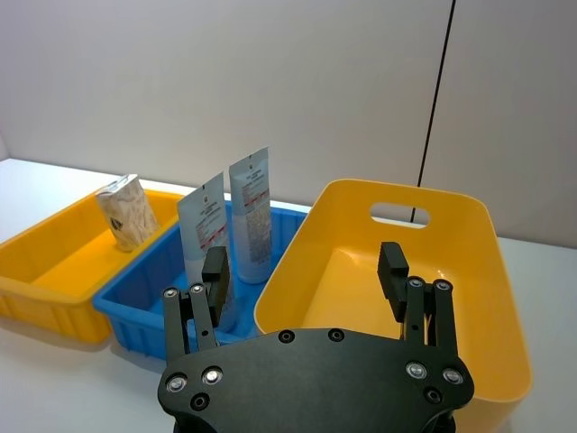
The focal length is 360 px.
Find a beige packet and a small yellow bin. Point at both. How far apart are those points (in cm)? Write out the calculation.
Beige packet: pixel (126, 212), depth ≈ 47.3 cm
Small yellow bin: pixel (45, 270), depth ≈ 49.0 cm
Difference across the image ≈ 14.7 cm
Depth difference = 49.0 − 47.3 = 1.7 cm
Total distance = √(difference across the image² + depth difference²) = √(14.7² + 1.7²) = 14.8 cm
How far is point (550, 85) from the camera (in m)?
0.478
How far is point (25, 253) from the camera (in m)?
0.466
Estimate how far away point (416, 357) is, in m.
0.110
